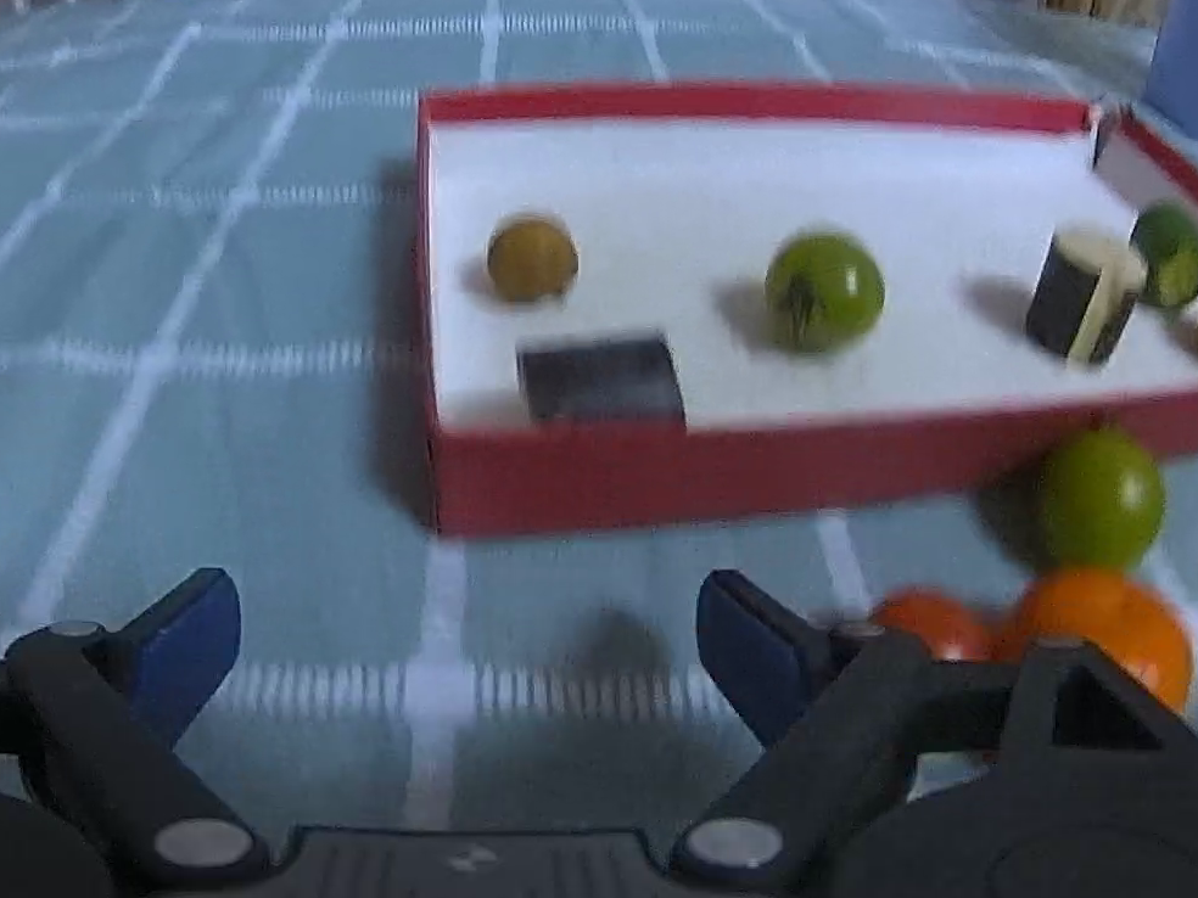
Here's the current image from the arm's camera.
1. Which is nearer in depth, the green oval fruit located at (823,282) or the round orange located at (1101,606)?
round orange
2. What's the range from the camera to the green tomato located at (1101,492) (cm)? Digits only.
16
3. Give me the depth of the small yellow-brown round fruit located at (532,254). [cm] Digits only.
25
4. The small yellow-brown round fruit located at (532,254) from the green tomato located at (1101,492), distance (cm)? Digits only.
16
